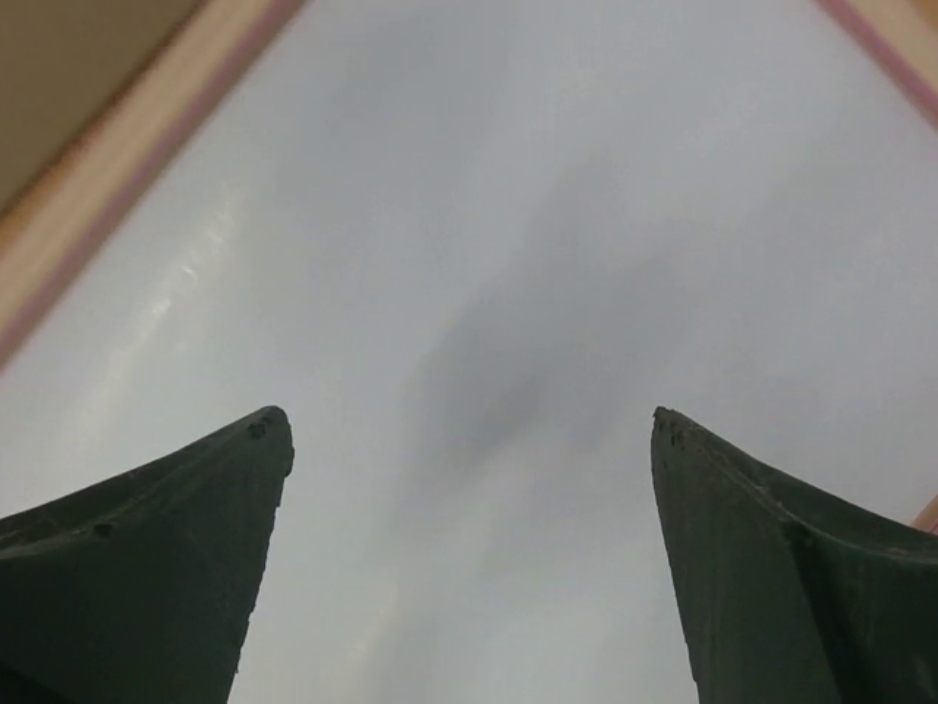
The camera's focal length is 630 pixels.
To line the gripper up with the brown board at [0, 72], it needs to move 16 cm left.
